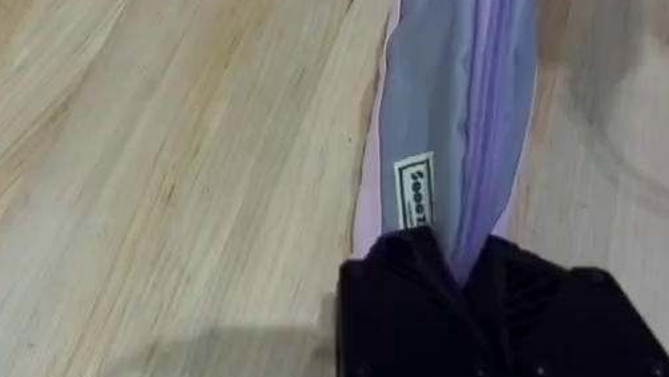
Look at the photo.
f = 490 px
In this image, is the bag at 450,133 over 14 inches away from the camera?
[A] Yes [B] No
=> [B] No
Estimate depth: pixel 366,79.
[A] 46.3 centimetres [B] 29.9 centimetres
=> [B] 29.9 centimetres
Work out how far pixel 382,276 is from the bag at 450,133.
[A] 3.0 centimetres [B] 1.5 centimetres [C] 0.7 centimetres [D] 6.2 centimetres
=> [D] 6.2 centimetres
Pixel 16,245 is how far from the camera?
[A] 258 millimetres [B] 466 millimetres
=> [A] 258 millimetres
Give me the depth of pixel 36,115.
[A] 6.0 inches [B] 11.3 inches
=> [B] 11.3 inches
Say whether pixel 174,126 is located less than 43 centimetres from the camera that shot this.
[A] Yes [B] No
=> [A] Yes
